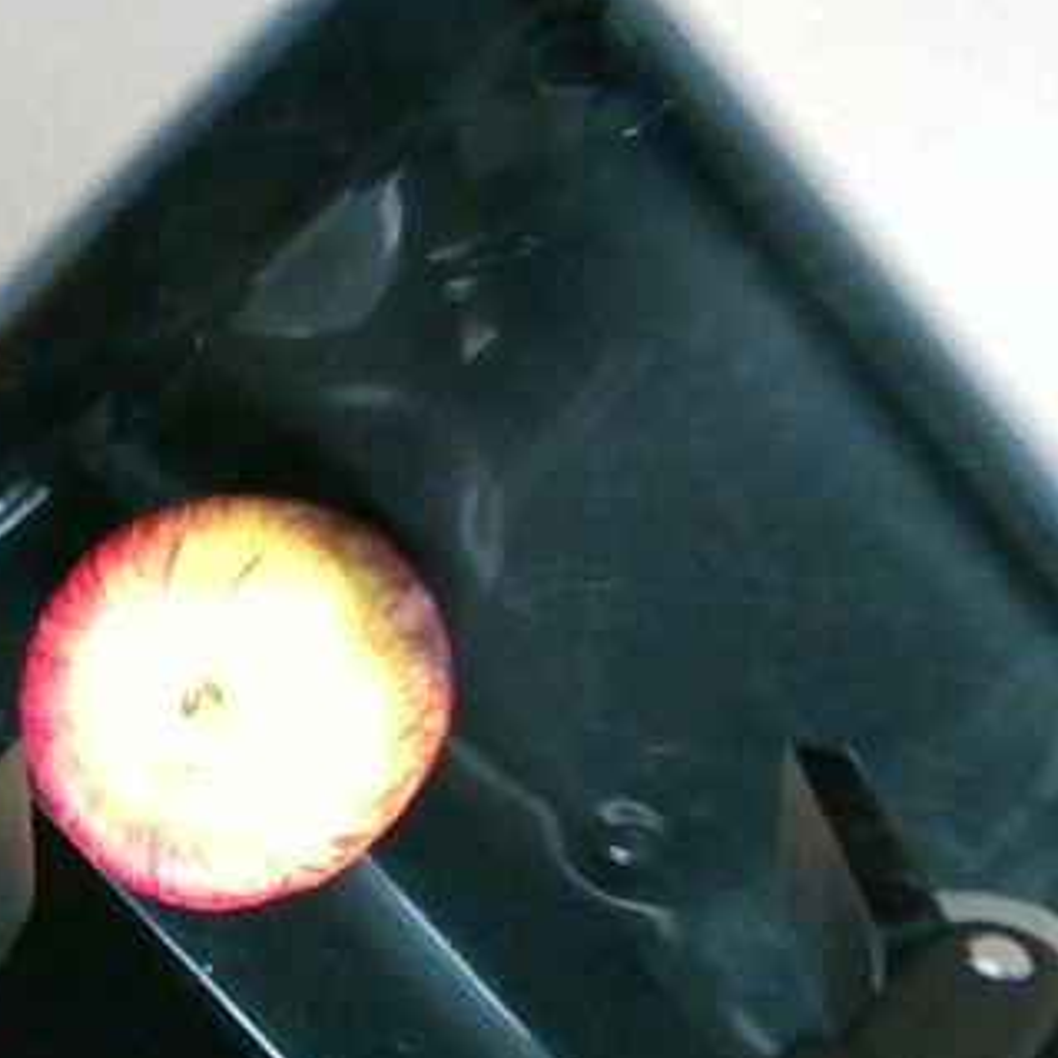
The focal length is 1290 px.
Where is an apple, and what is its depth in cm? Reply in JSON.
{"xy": [237, 688], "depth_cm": 20.7}
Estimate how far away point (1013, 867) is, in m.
0.261
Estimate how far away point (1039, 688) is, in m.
0.253
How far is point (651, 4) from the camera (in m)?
0.237
